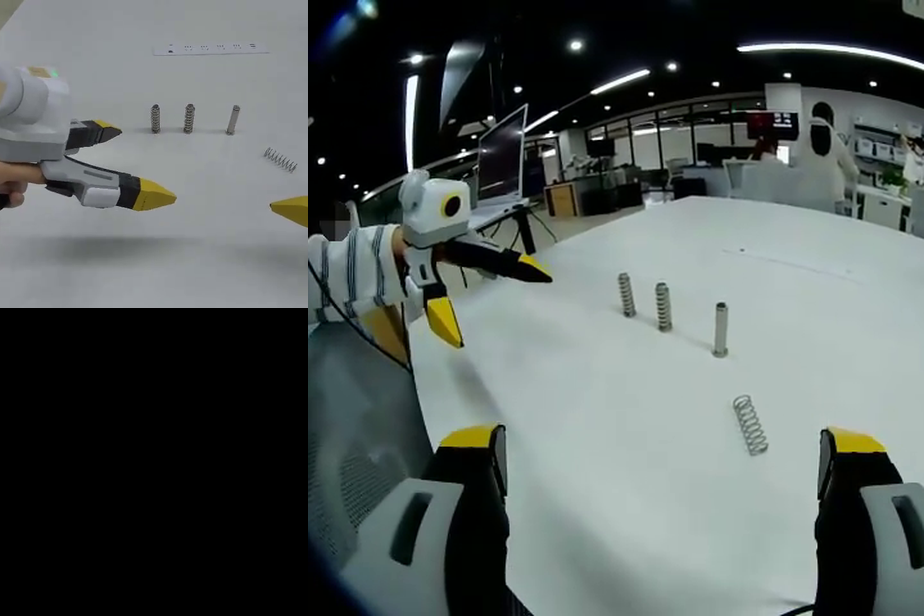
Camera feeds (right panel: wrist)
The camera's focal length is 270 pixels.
the loose spring @ x=749, y=425 / point x=693, y=382 distance: 2.7 inches
the loose spring @ x=749, y=425 distance from viewpoint: 7.2 inches
point x=643, y=377 / point x=599, y=451 distance: 3.5 inches
farthest of point x=797, y=436 and point x=693, y=382: Point x=693, y=382
point x=599, y=451 range from camera: 7.7 inches
